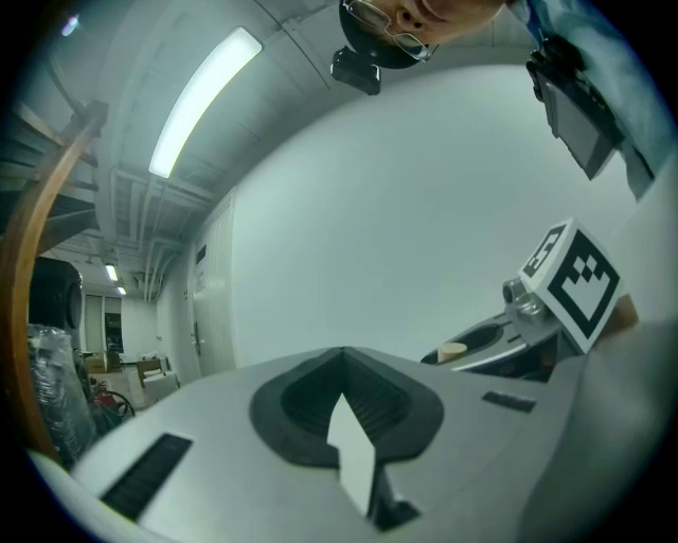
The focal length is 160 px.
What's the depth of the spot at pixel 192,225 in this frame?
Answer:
0.796 metres
